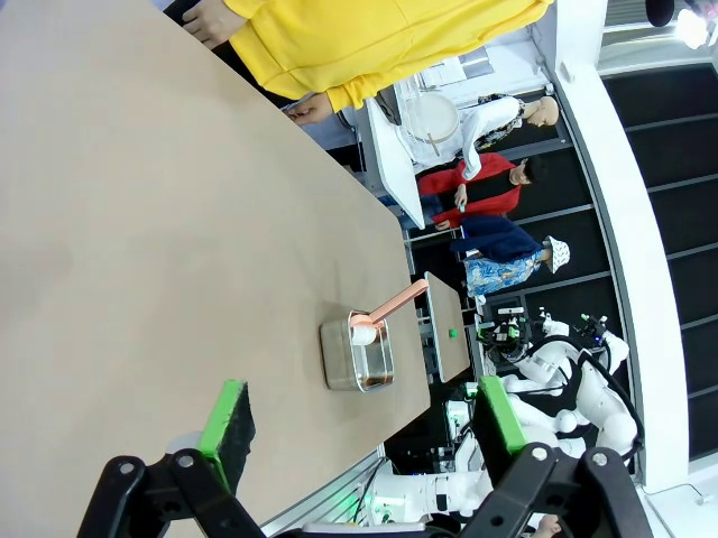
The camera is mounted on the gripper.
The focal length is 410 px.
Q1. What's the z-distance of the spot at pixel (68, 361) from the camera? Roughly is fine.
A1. approximately 0.2 m

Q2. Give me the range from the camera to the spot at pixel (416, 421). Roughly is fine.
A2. approximately 2.0 m

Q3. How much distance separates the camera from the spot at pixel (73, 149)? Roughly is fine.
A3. approximately 0.3 m

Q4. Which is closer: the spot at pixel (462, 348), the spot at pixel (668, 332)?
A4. the spot at pixel (462, 348)

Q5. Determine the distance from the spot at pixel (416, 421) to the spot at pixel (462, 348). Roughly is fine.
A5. approximately 1.0 m

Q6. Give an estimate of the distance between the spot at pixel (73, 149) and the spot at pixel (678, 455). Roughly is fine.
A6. approximately 5.4 m

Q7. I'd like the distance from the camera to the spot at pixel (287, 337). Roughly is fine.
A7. approximately 0.5 m

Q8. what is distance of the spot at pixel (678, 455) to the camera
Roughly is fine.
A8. approximately 3.3 m

